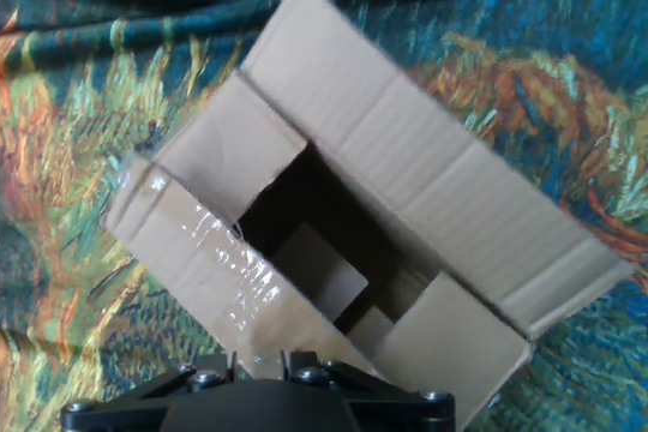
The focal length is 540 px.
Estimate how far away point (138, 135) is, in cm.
43.7
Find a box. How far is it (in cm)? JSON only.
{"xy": [321, 151], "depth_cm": 28.6}
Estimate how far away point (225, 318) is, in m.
0.270
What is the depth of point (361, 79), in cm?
26.1
